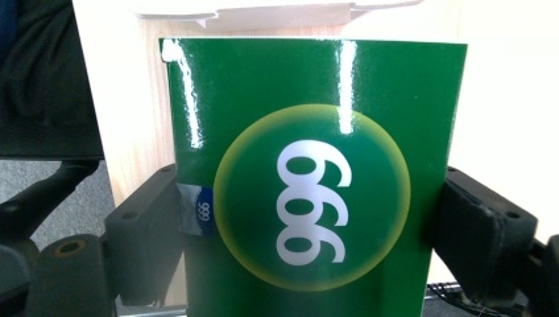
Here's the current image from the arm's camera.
The z-distance from the camera to the green box @ x=315, y=192 is 3 inches.
In this photo, of the point at x=364, y=91 and the point at x=459, y=19, the one closer to the camera is the point at x=364, y=91.
Of the point at x=121, y=229 and the point at x=38, y=103, the more remote from the camera is the point at x=38, y=103.
The distance from the camera to the point at x=472, y=107 is 12 inches.
The green box @ x=315, y=192 and the point at x=364, y=91 are 1 inch apart.
The camera's distance to the point at x=203, y=213 comes out to 3 inches.
